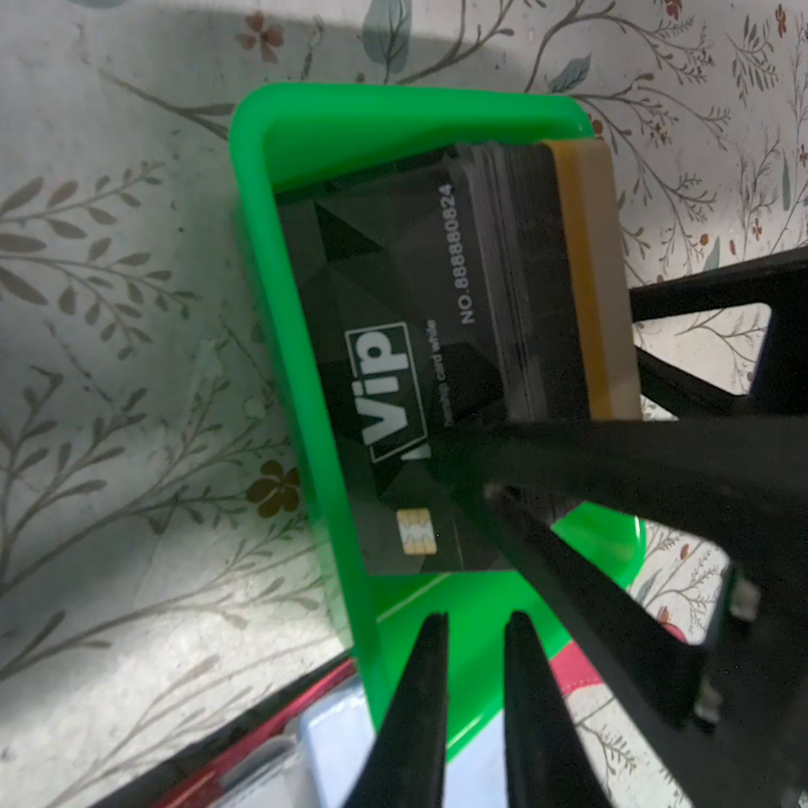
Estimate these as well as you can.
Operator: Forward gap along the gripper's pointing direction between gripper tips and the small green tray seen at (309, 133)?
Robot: 41 mm
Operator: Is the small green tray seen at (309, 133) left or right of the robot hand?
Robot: left
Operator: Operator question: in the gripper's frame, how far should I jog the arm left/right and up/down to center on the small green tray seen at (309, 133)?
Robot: left by 29 mm; up by 79 mm
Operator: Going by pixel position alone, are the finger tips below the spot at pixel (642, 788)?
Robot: no
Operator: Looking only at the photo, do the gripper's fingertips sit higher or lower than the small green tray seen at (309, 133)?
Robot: lower
